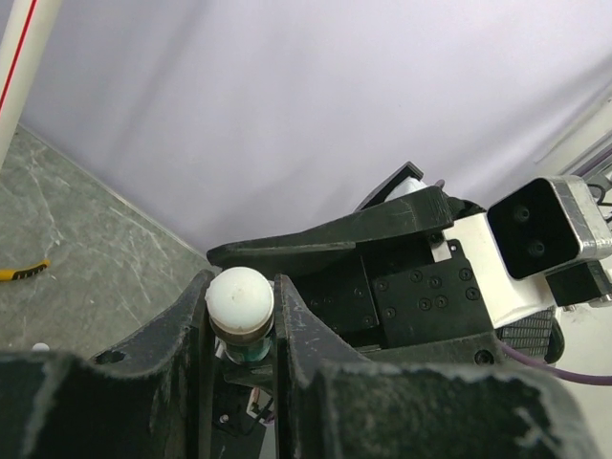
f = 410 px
Calculate the distance from pixel <554, 285> to pixel <372, 340>. (Unit: m) A rough figure will do.
=> 0.09
How much distance separates the camera from pixel <373, 217>? (Unit: m) A rough figure will do.
=> 0.21
Give me the depth of pixel <498, 68>. (Unit: m) A rough figure will do.
=> 0.74
Along the viewing direction, how far away is pixel <121, 87>? (Unit: m) A rough figure will do.
=> 0.77
Am I right that pixel <419, 357> is closer to the camera than pixel <188, 256>, or not?
=> yep
